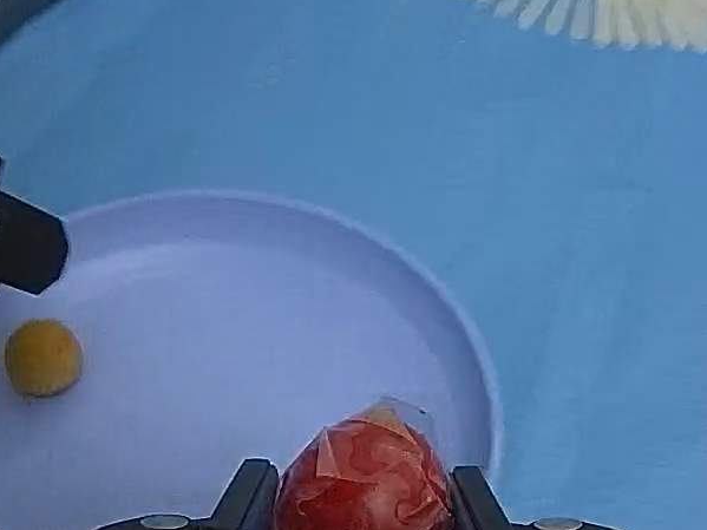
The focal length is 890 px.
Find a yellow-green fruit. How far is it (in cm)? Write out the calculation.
Location: (39, 358)
Edge pixels: (30, 321), (54, 393)
Apparent span = √((54 − 30)² + (393 − 321)²) = 76 px
True span ≈ 2.5 cm
Distance = focal length × true span / apparent span = 890 × 2.5 / 76 = 29.3 cm
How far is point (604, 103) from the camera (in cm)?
41.6
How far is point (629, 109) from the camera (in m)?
0.41
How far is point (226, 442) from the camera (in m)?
0.27
